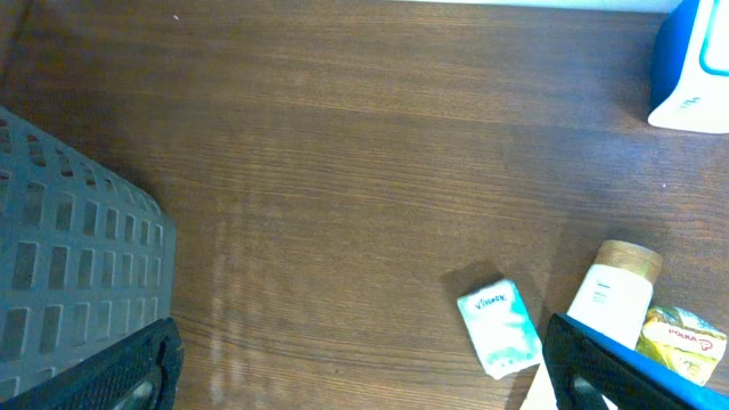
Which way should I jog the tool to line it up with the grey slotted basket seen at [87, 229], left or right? For the grey slotted basket seen at [87, 229], it's left.
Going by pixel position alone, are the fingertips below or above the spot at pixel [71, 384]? In the frame, the fingertips are above the spot at pixel [71, 384].
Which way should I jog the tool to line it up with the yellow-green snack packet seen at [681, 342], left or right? For the yellow-green snack packet seen at [681, 342], it's right.
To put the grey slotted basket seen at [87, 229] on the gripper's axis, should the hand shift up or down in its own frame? In the gripper frame, pointing straight at the grey slotted basket seen at [87, 229] requires the gripper to move down.
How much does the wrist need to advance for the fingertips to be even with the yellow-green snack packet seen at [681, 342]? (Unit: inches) Roughly 6.2 in ahead of the tips.
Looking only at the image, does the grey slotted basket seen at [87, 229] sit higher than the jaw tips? Yes.
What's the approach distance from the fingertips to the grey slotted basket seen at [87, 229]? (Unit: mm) The grey slotted basket seen at [87, 229]: 154 mm.
